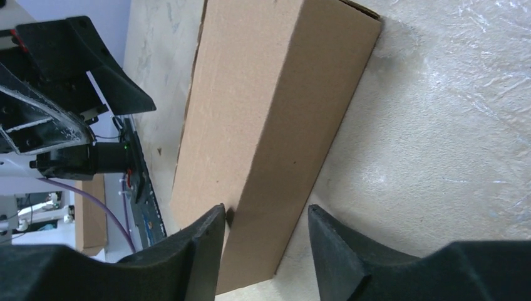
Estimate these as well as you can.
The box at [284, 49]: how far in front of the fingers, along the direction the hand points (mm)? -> 27
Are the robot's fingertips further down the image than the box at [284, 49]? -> yes
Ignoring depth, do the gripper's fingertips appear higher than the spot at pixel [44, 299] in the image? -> yes
